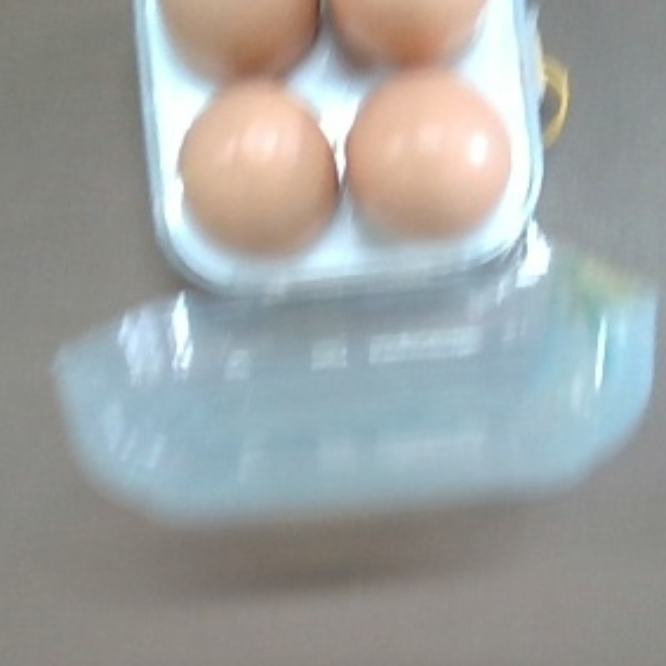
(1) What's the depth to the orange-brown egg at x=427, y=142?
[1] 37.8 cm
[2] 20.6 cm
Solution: [2] 20.6 cm
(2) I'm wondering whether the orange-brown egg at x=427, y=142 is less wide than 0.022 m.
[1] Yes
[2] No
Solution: [2] No
